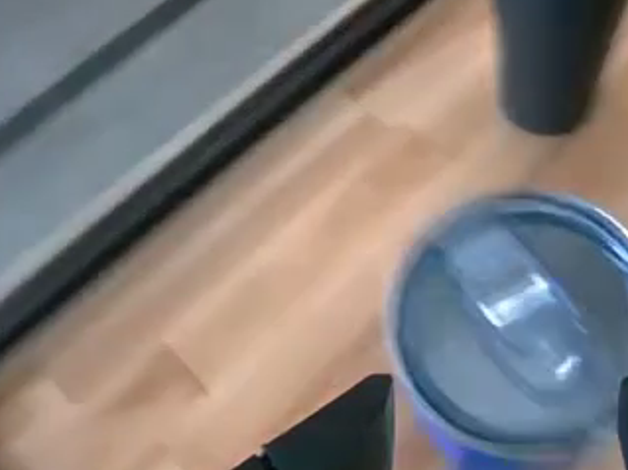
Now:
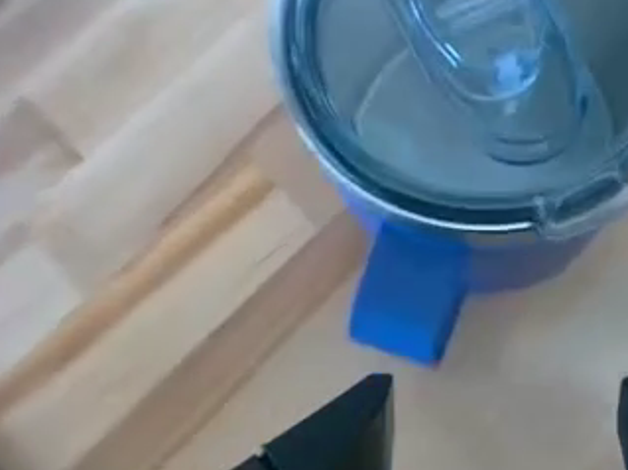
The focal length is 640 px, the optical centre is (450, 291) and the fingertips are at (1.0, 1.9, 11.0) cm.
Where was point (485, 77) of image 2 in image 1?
[526, 351]
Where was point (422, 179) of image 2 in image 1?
[494, 419]
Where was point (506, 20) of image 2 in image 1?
[539, 311]
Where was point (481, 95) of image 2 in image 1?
[527, 360]
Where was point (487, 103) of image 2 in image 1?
[531, 365]
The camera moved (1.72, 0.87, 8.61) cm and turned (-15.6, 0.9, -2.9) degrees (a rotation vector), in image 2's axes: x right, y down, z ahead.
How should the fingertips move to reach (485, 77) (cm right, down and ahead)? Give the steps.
Same point in image 1: (526, 351)
Lens distortion: small
Without the rotation = (526, 351) rotated by (15.6, -0.9, 2.9) degrees = (518, 179)
Parallax in y = 179 - 77 = 102 px
Pixels from centre = 179 - 291 = -112 px
Depth = (focal length * move down - pixels from centre * move ahead) / parallax = (640 * 0.87 - (-112) * 8.61) / 102 = (556.8 - (-964.32)) / 102 = 1521.12 / 102 = 14.9 cm
Right of the camera = (x - centre x) * depth / focal length = (485 - 450) * 14.9 / 640 = 0.8 cm
Down from the camera = (y - centre y) * depth / focal length = (77 - 291) * 14.9 / 640 = -5.0 cm
From the fingertips = (right, down, depth) - fingertips = (0.8, -5.0, 14.9) - (1.0, 1.9, 11.0) = (-0.2, -6.9, 3.9) cm
Between the fingers? no
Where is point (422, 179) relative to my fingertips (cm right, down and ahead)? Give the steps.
Same point in image 1: (494, 419)
Lens distortion: small
Without the rotation = (494, 419) rotated by (15.6, -0.9, 2.9) degrees = (481, 245)
Parallax in y = 245 - 179 = 66 px
Pixels from centre = 245 - 291 = -46 px
Depth = (focal length * move down - pixels from centre * move ahead) / parallax = (640 * 0.87 - (-46) * 8.61) / 66 = (556.8 - (-396.06)) / 66 = 952.86 / 66 = 14.4 cm
Right of the camera = (x - centre x) * depth / focal length = (422 - 450) * 14.4 / 640 = -0.6 cm
Down from the camera = (y - centre y) * depth / focal length = (179 - 291) * 14.4 / 640 = -2.5 cm
From the fingertips = (right, down, depth) - fingertips = (-0.6, -2.5, 14.4) - (1.0, 1.9, 11.0) = (-1.6, -4.4, 3.4) cm
Between the fingers? no
